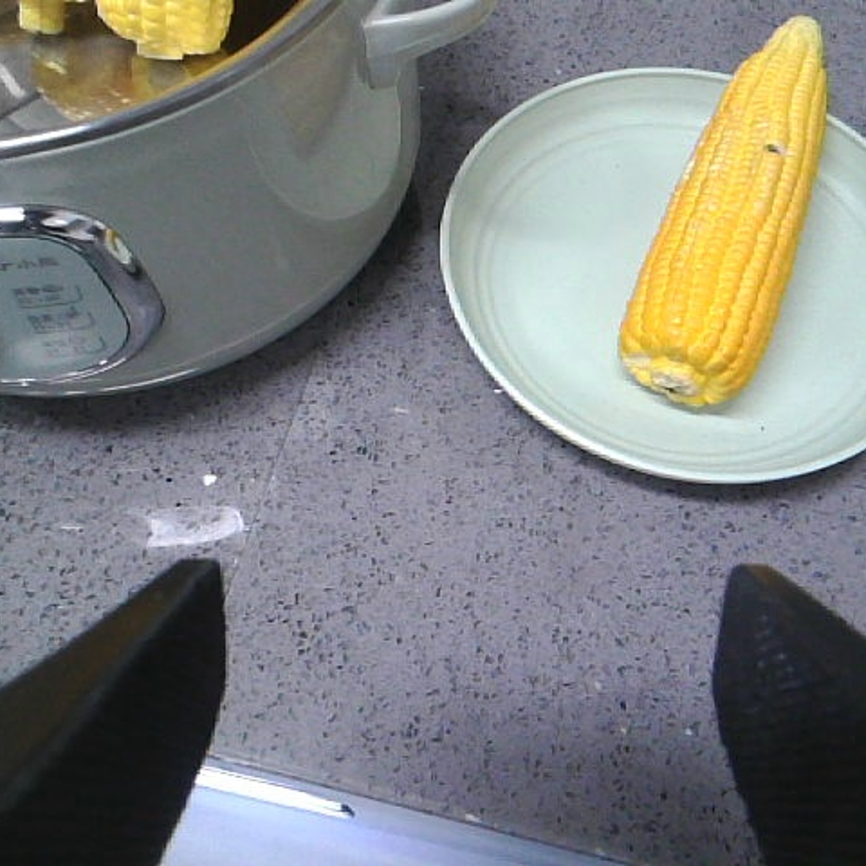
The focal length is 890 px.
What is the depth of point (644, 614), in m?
0.305
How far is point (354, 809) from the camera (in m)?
0.273
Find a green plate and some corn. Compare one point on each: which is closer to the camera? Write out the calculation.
Green plate: pixel (558, 199), depth ≈ 37.8 cm
Corn: pixel (699, 323), depth ≈ 30.5 cm
Comparison: 30.5 < 37.8
Closer: corn
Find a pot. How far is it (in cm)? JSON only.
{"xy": [125, 221], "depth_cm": 24.3}
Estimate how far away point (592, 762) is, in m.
0.282
